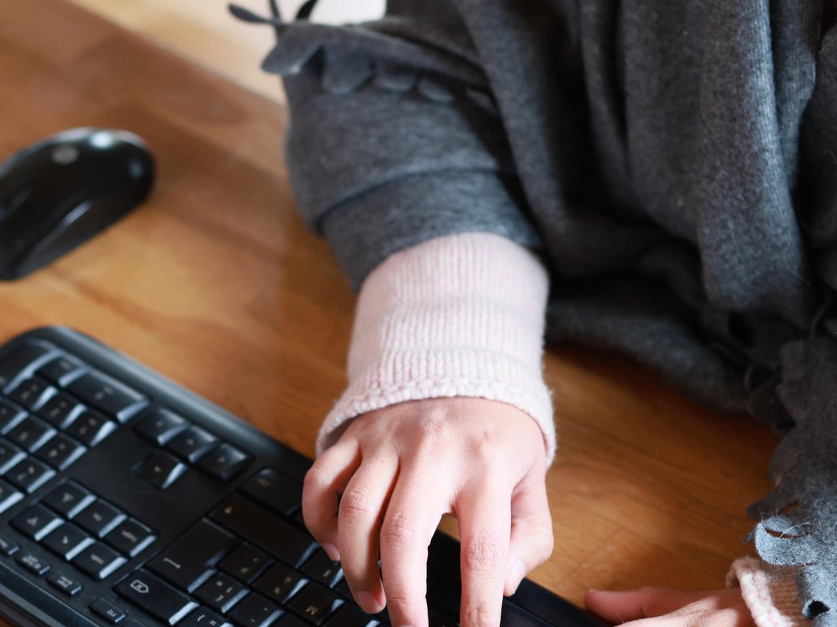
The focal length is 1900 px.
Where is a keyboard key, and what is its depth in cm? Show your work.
Position in the image: (264, 529)
Edges: (219, 506), (308, 553)
Apparent size = sqrt((308 - 219)^2 + (553 - 506)^2) = 101 px
True size ≈ 4.2 cm
Depth = focal length * true size / apparent size = 1900 * 4.2 / 101 = 79.0 cm
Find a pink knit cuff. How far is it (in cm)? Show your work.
Position in the image: (448, 329)
Edges: (321, 426), (545, 293)
Apparent size = sqrt((545 - 321)^2 + (426 - 293)^2) = 261 px
True size ≈ 11.4 cm
Depth = focal length * true size / apparent size = 1900 * 11.4 / 261 = 83.0 cm
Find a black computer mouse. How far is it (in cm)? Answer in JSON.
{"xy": [51, 200], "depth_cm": 94.3}
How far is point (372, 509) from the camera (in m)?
0.760
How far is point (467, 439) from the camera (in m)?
0.781
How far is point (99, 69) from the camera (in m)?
1.071
